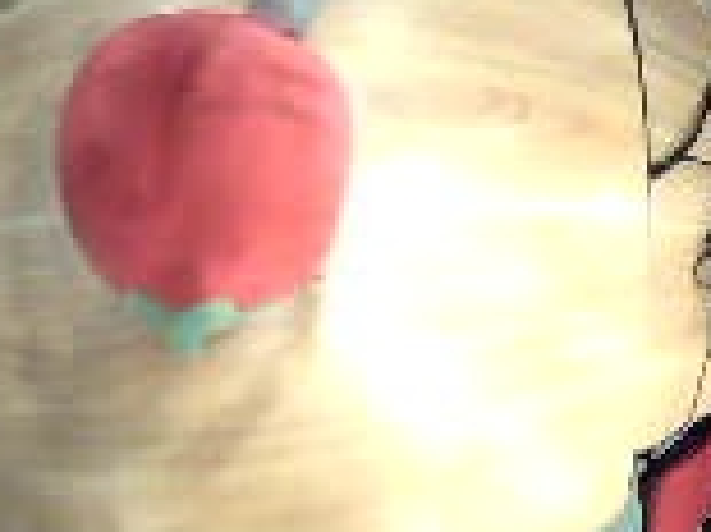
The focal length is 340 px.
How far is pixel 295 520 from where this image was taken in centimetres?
19.8

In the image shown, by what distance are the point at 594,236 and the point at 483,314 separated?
110 millimetres

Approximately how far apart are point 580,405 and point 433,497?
135 millimetres

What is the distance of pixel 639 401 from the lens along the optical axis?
0.943 ft

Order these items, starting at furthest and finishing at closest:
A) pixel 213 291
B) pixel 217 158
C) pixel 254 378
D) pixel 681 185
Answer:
1. pixel 681 185
2. pixel 254 378
3. pixel 213 291
4. pixel 217 158

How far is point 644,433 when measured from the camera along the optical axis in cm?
29.2

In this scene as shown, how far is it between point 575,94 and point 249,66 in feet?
0.770

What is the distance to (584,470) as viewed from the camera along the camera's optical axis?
0.742 feet

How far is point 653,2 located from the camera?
0.265m

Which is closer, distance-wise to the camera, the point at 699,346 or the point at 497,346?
the point at 497,346

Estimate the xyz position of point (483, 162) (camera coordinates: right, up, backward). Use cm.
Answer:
(7.8, 6.6, -20.2)

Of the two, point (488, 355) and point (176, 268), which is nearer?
point (176, 268)

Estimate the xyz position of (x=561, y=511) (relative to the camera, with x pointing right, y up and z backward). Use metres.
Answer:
(0.164, -0.223, -0.226)

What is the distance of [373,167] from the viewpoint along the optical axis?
0.639 feet

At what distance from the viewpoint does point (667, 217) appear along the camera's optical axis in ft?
0.916

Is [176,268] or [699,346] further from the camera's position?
[699,346]

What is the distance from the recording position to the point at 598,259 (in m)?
0.217

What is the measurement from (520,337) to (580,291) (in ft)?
0.202

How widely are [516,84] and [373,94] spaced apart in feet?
0.332

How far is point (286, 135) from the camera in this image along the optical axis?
11.2 centimetres

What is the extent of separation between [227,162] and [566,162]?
0.220 metres

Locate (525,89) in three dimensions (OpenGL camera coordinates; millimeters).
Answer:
(110, 126, -203)

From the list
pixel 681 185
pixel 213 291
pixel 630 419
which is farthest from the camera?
pixel 681 185
